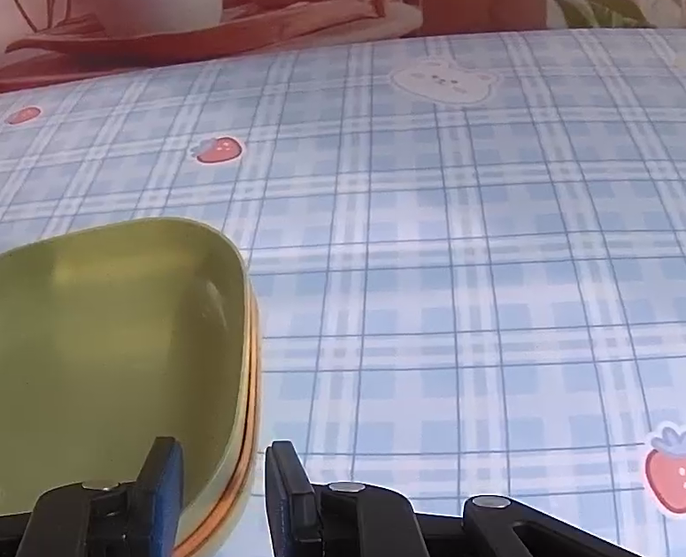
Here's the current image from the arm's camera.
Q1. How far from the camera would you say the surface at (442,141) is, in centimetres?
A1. 33.9 centimetres

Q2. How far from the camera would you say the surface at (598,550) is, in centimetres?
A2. 7.7 centimetres

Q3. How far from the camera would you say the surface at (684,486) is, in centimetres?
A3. 19.4 centimetres

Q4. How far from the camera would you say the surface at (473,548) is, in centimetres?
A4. 8.4 centimetres

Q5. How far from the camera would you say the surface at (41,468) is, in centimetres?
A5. 19.1 centimetres

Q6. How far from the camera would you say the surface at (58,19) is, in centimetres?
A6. 53.7 centimetres

